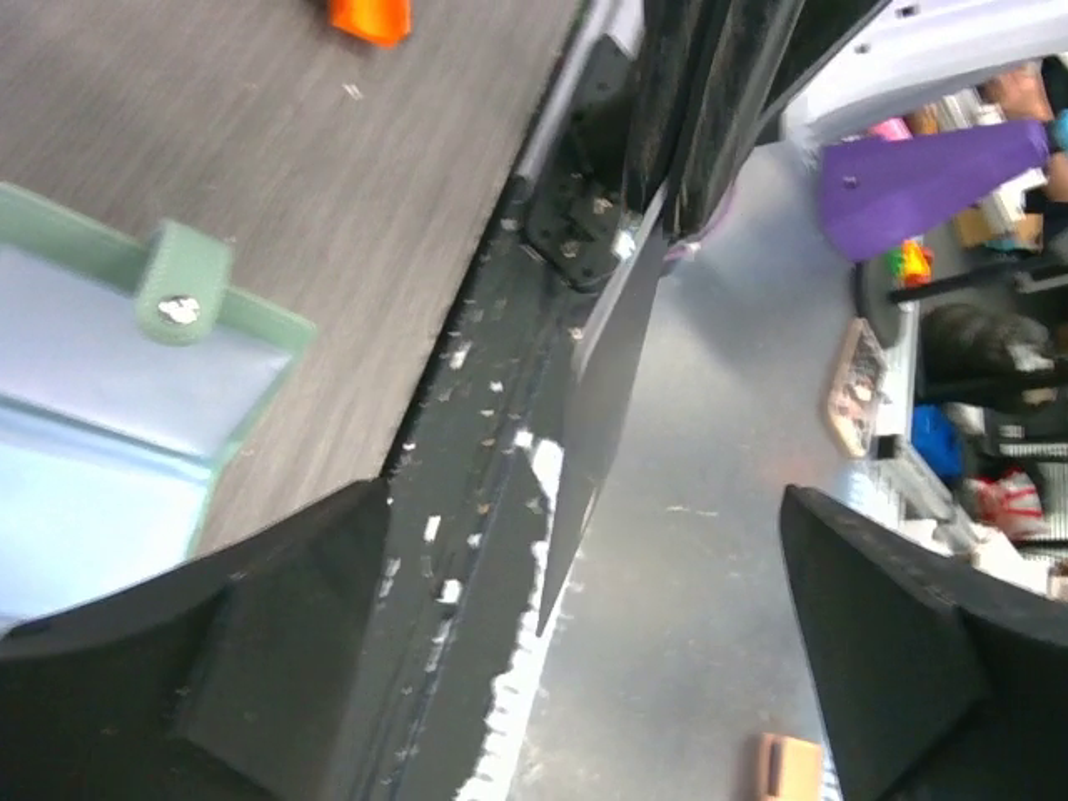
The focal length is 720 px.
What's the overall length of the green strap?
I'd put the green strap at 0.039 meters.

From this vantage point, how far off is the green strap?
Roughly 0.228 meters from the viewpoint.

